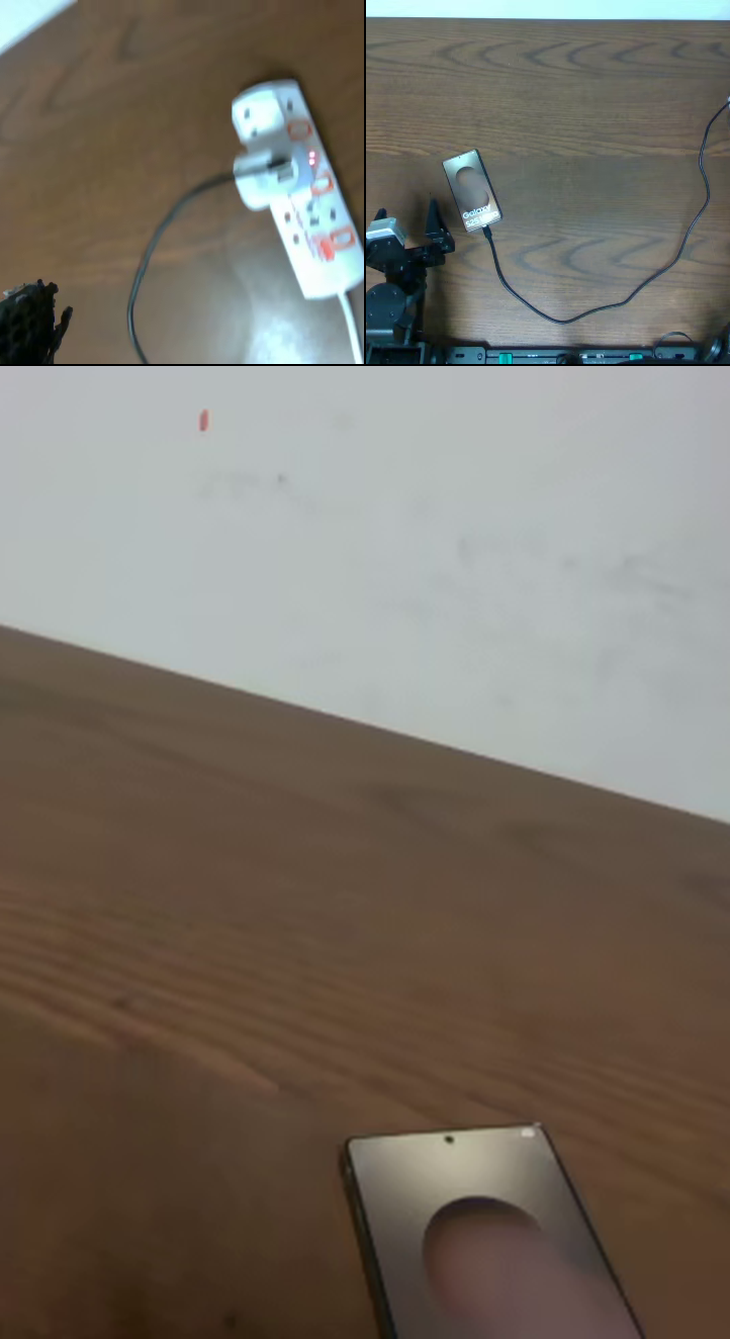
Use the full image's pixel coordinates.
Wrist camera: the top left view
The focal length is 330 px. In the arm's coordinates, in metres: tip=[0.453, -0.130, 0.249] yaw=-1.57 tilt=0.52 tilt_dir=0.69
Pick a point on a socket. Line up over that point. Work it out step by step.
Socket: at (308, 192)
Going straight down, the gripper lands at: (289, 209)
Error right in the picture: about 0.018 m
Error up in the picture: about 0.017 m
Picture right, in the arm's axes = (cos(yaw), sin(yaw)) = (cos(-1.57), sin(-1.57)) = (0.001, -1.000)
Picture up, in the arm's axes = (-sin(yaw), cos(yaw)) = (1.000, 0.001)
Move = error right * picture right + error up * picture up = 0.018 * (0.001, -1.000) + 0.017 * (1.000, 0.001) = (0.017, -0.018) m
Target = tip + move = (0.453, -0.130) + (0.017, -0.018) = (0.470, -0.148) m
Length of the move = sqrt(0.017^2 + (-0.018)^2) = 0.025 m
Lined up before moving (within 0.02 m)? 0.025 >= 0.02, so no
